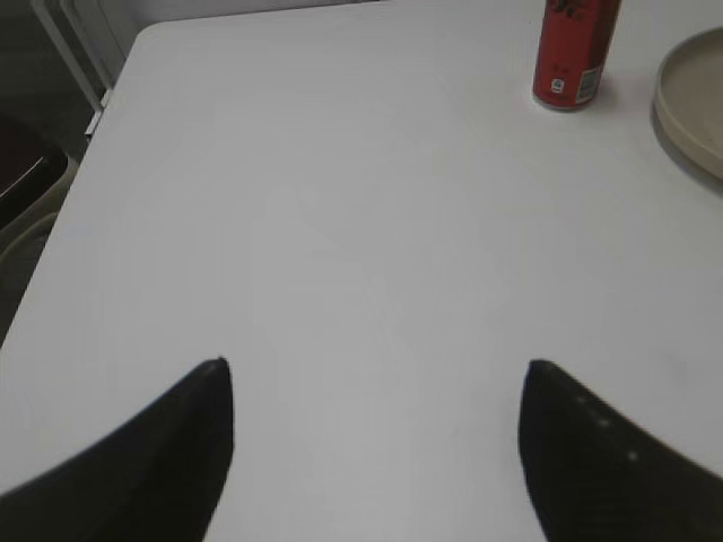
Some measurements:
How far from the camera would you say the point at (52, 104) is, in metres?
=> 1.799
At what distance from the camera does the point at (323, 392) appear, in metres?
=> 0.337
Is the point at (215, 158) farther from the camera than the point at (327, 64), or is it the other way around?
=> point at (327, 64)
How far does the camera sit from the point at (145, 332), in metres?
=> 0.375
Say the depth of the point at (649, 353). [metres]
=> 0.336
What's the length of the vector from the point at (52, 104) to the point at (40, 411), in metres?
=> 1.760
